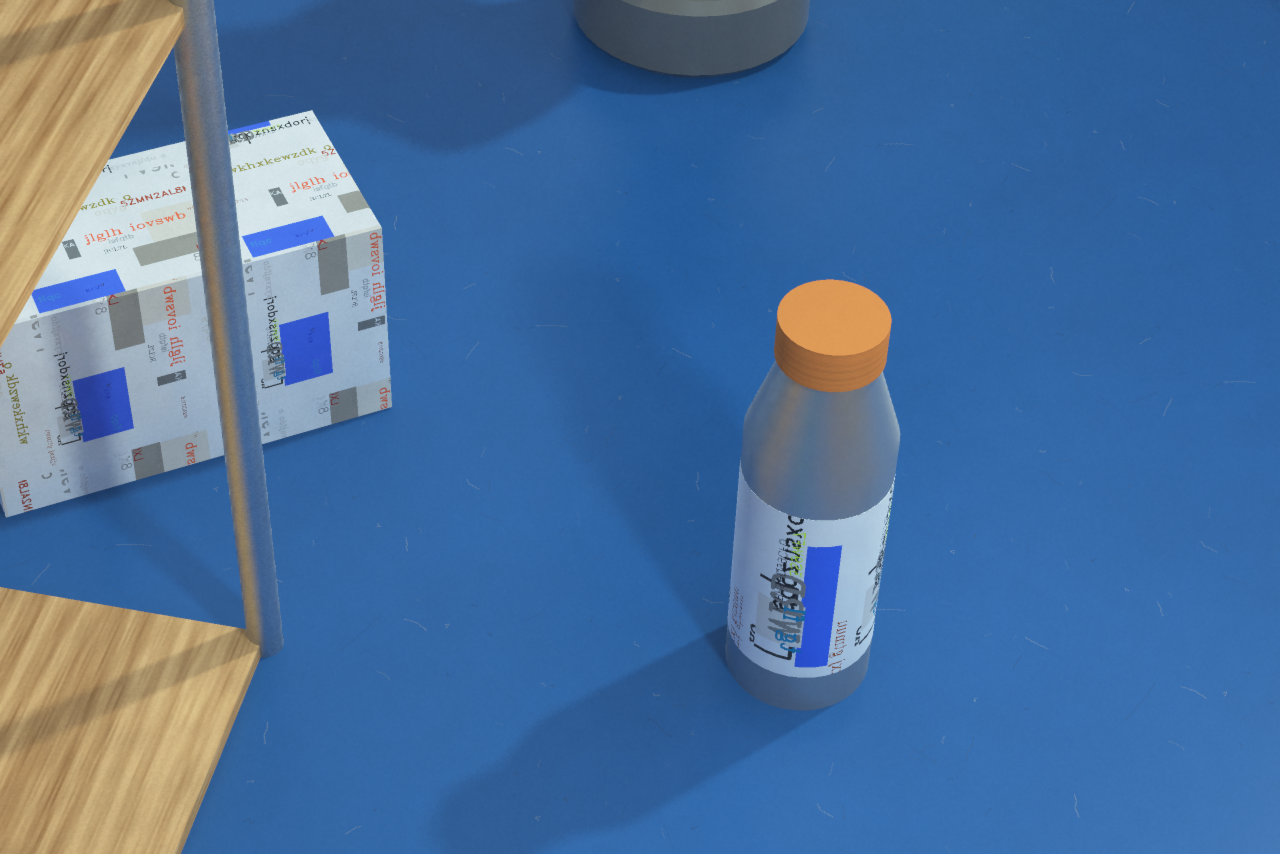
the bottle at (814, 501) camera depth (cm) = 66.7
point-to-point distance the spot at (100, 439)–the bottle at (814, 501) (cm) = 23.8
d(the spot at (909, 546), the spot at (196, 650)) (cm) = 22.2
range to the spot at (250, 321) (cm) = 76.3
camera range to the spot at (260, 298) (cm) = 75.9
